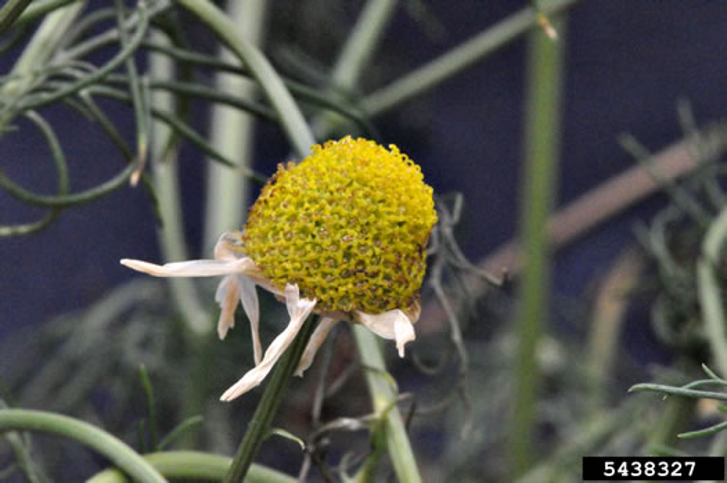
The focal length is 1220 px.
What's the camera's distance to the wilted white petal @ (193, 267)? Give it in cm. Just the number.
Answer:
7
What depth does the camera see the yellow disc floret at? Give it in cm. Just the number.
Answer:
6
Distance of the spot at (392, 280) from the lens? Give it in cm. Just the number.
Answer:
7
